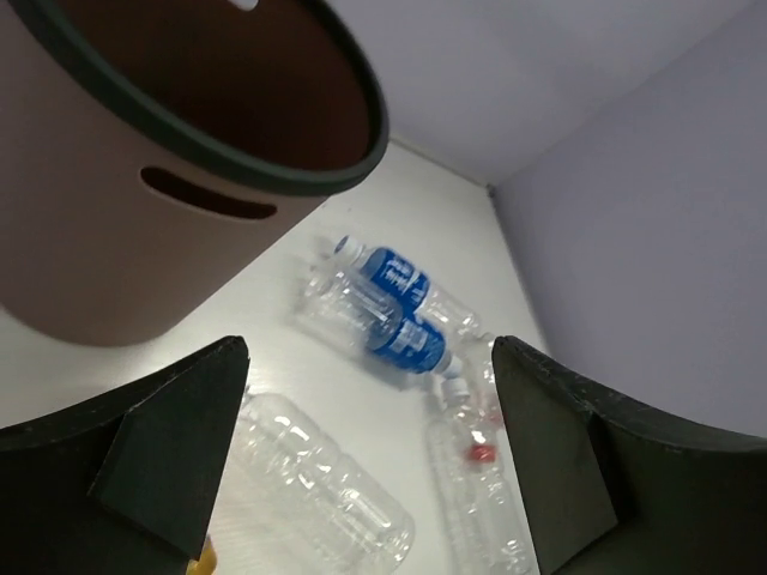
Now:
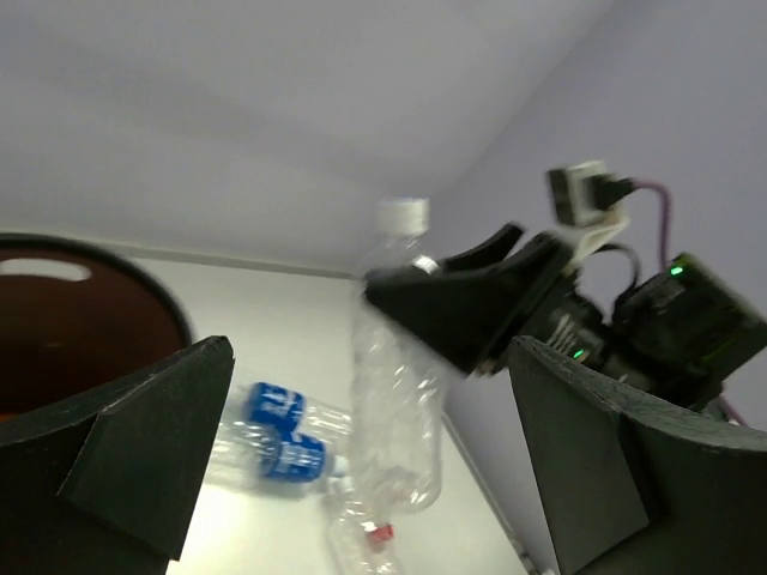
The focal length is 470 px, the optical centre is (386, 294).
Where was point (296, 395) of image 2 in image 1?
[421, 275]
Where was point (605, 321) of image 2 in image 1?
moved
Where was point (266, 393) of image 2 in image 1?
[391, 261]
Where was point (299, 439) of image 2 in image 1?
[420, 321]
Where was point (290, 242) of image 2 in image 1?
[428, 115]
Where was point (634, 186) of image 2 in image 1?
moved
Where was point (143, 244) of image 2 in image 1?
hidden
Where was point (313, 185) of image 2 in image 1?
[479, 44]
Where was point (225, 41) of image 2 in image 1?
out of view
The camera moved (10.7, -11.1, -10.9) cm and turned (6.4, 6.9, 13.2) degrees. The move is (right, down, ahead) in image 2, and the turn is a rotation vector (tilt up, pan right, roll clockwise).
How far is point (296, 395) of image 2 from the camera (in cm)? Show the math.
Same point in image 1: (421, 275)
Lens distortion: small
With the camera's turn undone = (421, 275) rotated by (-6.4, -6.9, -13.2) degrees = (366, 326)
Parallax in x = 366 − 296 = 70 px
Pixels from centre = 366 − 386 = -20 px
Depth = (focal length × move right − pixels from centre × move ahead) ÷ parallax = (470 × 10.7 − (-20) × (-10.9)) ÷ 70 = (5029 − 218) ÷ 70 = 4811 ÷ 70 = 68.7 cm
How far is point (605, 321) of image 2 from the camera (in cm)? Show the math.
Same point in image 1: it moved, so can't triangulate
Estimated depth ≈ 32.3 cm
